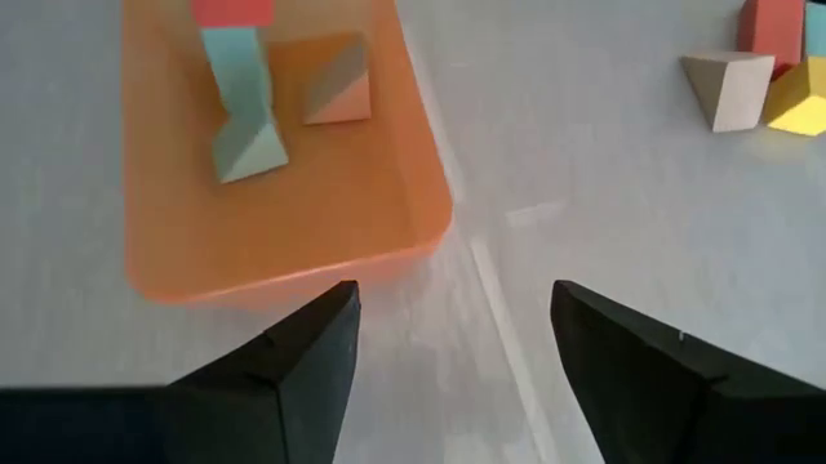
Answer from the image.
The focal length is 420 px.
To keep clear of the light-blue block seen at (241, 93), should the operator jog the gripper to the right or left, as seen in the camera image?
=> right
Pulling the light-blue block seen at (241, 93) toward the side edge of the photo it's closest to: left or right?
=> left
